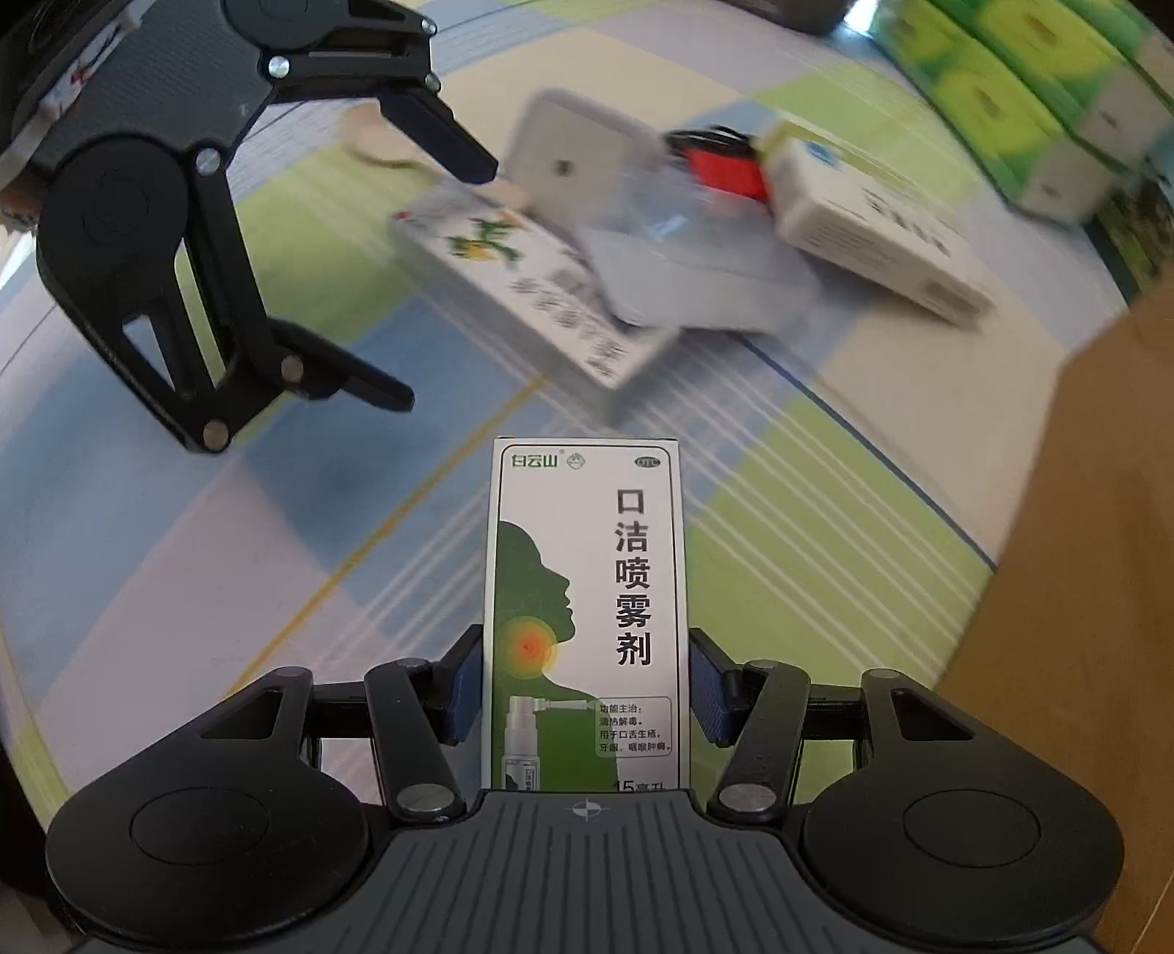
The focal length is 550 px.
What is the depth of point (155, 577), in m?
0.160
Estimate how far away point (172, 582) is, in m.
0.160
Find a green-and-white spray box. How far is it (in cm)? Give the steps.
Pixel: (587, 609)
Edge pixels: (484, 614), (686, 615)
Size in the image = √((686 - 484)² + (615 - 614)²) = 202 px
Physical size ≈ 4.9 cm
Distance from the camera = focal length × physical size / size in the image = 550 × 4.9 / 202 = 13.3 cm
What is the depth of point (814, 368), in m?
0.200
